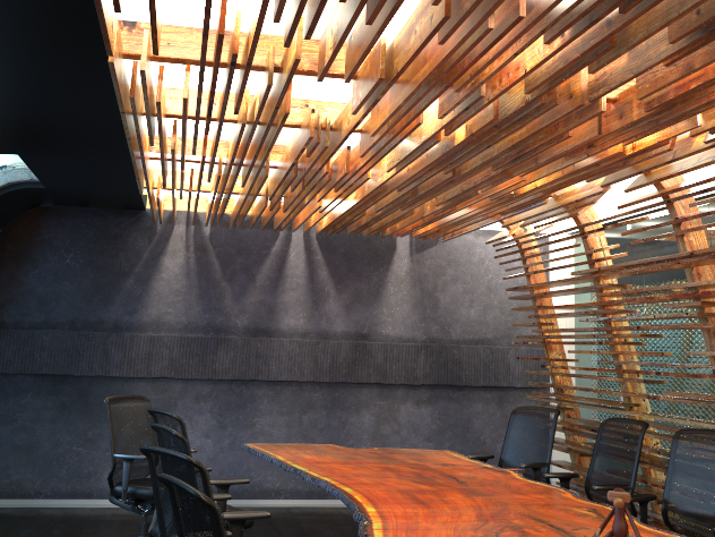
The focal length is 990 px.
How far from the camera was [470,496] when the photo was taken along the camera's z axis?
636cm

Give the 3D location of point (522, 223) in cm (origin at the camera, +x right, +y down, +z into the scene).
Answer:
(156, -42, 944)

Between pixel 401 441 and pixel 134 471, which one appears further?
pixel 401 441

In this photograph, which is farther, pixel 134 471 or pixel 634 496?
pixel 134 471

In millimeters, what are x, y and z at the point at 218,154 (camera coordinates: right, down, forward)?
(-1132, -926, 8143)

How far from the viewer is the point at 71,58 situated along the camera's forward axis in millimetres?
5001

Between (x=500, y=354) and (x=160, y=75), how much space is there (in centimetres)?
732

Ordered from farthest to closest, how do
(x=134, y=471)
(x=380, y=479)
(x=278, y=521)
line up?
(x=278, y=521) > (x=134, y=471) > (x=380, y=479)

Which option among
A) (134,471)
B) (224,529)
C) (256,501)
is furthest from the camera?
(256,501)

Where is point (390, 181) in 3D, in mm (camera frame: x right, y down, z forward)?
(269, -697, 8059)

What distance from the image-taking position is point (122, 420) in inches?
336

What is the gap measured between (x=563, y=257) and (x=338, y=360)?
3560 millimetres

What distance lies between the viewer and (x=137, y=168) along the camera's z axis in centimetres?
757

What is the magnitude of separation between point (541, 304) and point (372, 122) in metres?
4.84

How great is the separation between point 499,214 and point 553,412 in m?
1.99

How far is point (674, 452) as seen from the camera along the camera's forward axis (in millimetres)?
6780

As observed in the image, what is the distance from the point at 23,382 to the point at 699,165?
7638mm

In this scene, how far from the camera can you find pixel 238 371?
1131cm

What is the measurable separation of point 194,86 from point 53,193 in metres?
3.03

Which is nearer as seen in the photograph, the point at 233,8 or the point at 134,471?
the point at 233,8

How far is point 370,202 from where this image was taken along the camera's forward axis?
8.92m

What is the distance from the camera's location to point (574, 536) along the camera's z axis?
16.7 ft

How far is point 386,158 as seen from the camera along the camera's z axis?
725 centimetres
